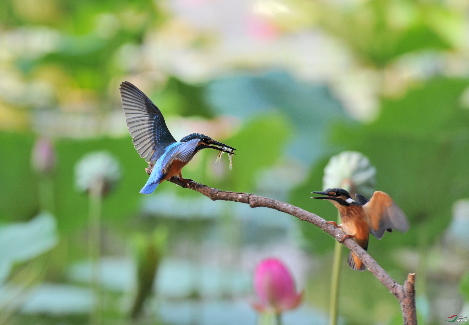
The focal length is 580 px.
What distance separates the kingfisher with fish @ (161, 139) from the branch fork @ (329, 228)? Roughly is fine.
The distance is about 291 millimetres.

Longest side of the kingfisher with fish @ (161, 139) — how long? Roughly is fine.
My estimate is 206 millimetres.

